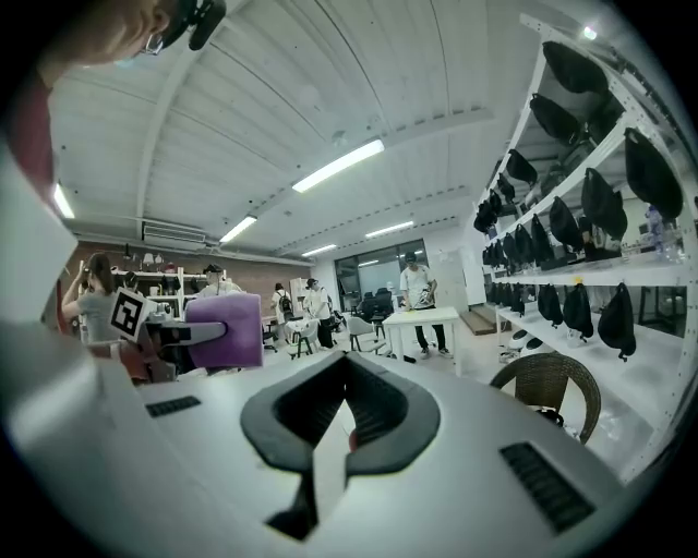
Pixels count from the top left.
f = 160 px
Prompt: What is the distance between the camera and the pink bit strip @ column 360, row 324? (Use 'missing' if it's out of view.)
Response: missing

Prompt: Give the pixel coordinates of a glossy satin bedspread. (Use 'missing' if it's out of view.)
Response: missing

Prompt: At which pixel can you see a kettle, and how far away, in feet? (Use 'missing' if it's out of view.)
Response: missing

Prompt: For the cloth @ column 243, row 332 and the point at column 363, row 271, which is farther from the camera? (Use 'missing' if it's out of view.)
Response: the point at column 363, row 271

